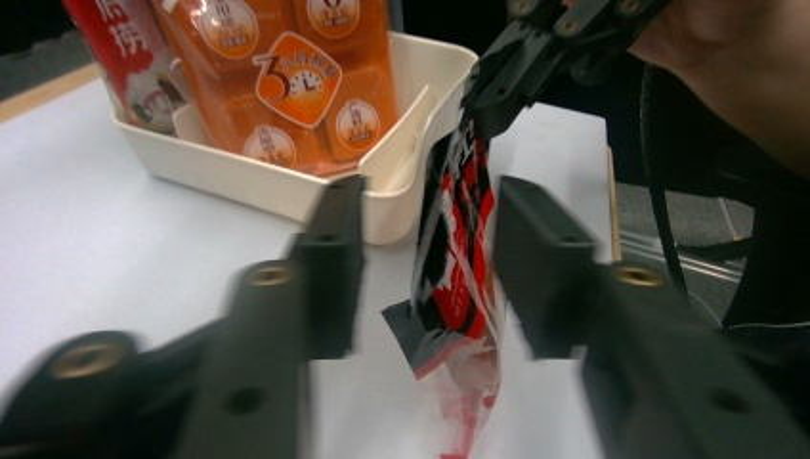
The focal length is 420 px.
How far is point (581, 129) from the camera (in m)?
0.42
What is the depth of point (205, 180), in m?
0.29
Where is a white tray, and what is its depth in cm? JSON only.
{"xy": [430, 62], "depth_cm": 31.3}
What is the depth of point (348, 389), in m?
0.21
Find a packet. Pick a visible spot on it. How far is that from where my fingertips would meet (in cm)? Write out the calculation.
Where the fingertips would meet: at (422, 211), depth ~ 10.8 cm
Packet: at (285, 62), depth ~ 26.9 cm
Ahead = object depth - fingertip depth = 26.9 - 10.8 = 16.1 cm
Right of the fingertips ~ -8.2 cm
Down from the fingertips ~ -10.4 cm
Straight-line distance = sqrt(ahead**2 + right**2 + down**2) = sqrt(16.1**2 + (-8.2)**2 + (-10.4)**2) = 20.8 cm
